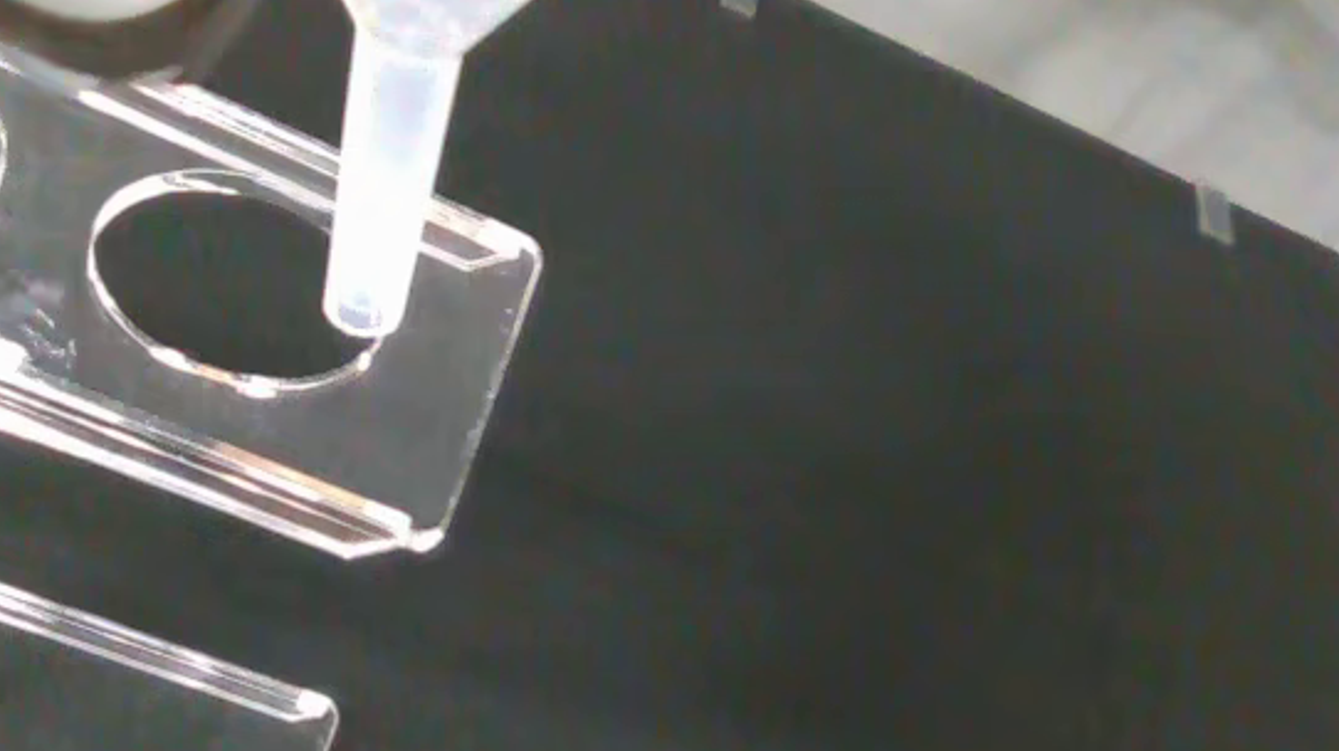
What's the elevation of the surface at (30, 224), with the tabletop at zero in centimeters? Approx. 18.5 cm.
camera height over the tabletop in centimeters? Approx. 36.3 cm.
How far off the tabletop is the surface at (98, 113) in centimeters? Approx. 18.8 cm.
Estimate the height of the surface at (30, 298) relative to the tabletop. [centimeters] Approx. 18.4 cm.
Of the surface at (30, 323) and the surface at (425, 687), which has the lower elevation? The surface at (425, 687).
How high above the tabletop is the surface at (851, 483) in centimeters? Approx. 0.0 cm.
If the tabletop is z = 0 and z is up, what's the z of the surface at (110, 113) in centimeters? Approx. 18.9 cm.
